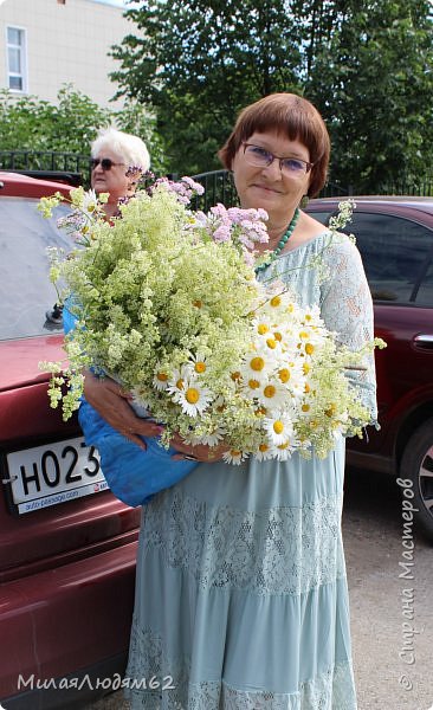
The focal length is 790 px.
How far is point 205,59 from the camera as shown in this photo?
13055mm

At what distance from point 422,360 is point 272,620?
2651mm

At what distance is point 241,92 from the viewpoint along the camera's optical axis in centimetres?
1332

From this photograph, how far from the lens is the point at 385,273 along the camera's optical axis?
16.0 feet

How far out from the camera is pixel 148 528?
230 cm

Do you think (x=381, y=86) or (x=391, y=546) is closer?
(x=391, y=546)

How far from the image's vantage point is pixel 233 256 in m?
1.70

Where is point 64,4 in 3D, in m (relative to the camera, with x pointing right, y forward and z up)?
(-4.32, 22.47, 9.98)

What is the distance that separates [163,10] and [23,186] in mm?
11487

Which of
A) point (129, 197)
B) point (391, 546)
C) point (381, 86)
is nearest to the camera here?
point (129, 197)

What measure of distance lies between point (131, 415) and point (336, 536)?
75cm

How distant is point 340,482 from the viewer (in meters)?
2.24

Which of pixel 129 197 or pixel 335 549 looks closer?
pixel 129 197

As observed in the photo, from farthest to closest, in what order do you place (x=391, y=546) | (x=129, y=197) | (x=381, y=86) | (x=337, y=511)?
1. (x=381, y=86)
2. (x=391, y=546)
3. (x=337, y=511)
4. (x=129, y=197)

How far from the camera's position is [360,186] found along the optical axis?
13555mm

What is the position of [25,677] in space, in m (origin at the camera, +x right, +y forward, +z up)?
(-0.50, 2.08, -0.85)

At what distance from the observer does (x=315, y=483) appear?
213 centimetres

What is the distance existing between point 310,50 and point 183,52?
2.16 m

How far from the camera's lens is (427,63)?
12.7 meters

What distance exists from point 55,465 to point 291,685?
2.92 feet

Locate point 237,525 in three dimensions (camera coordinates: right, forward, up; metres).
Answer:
(0.05, 2.08, -0.45)

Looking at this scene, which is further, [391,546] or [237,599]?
[391,546]

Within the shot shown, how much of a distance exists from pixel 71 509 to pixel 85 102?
389 inches
